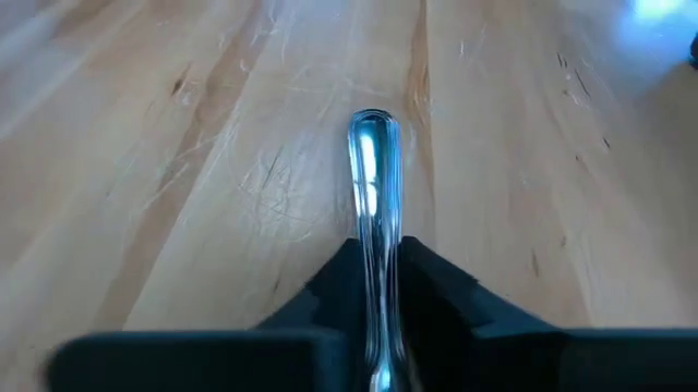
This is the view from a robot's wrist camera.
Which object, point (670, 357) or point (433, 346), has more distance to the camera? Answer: point (433, 346)
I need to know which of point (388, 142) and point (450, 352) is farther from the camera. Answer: point (388, 142)
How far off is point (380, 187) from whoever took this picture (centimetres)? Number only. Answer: 11.8
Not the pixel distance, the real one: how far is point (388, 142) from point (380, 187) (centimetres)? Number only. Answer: 2.0
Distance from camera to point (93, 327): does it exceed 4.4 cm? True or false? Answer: true
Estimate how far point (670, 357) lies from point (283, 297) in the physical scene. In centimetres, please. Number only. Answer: 8.6
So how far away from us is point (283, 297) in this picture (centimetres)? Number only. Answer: 10.3
